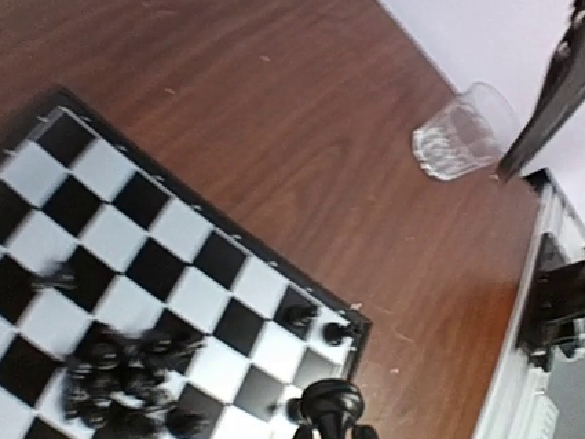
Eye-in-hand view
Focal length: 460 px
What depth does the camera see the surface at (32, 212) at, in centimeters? Roughly 24.2 centimeters
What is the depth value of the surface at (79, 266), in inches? Roughly 9.8 inches
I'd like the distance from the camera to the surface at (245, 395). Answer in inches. Roughly 10.8 inches
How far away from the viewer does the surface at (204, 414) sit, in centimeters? Roughly 25.7 centimeters
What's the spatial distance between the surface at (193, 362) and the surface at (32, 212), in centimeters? Roughly 12.9 centimeters
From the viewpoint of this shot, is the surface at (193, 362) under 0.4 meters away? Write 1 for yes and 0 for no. 1
